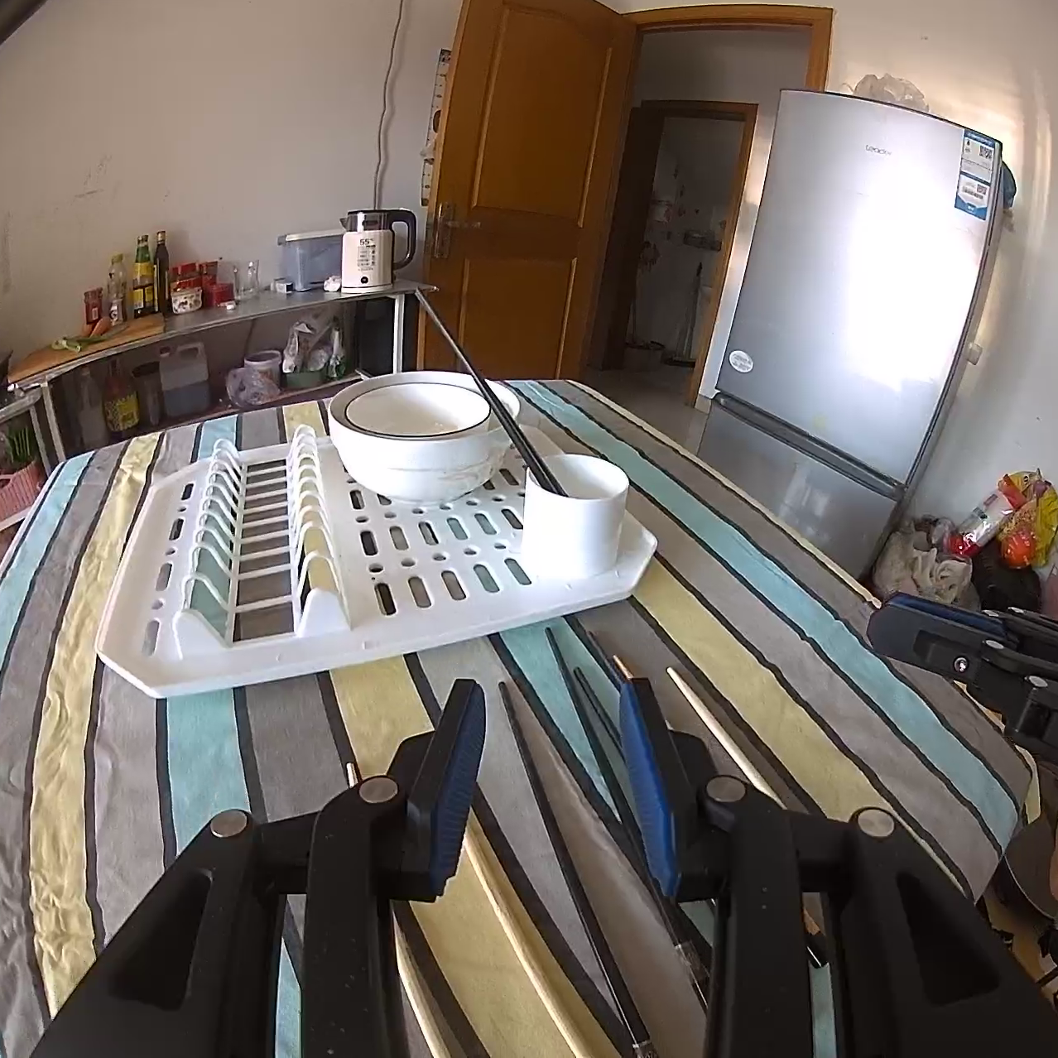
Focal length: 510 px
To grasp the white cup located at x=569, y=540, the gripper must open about 6.3 centimeters.
